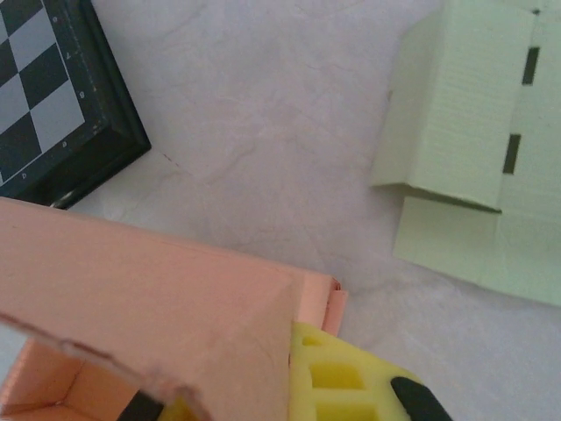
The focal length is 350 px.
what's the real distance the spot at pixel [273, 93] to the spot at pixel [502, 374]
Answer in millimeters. Looks like 207 mm.
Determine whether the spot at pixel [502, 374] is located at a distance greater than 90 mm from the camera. yes
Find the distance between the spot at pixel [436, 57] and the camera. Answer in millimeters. It's about 166 mm away.
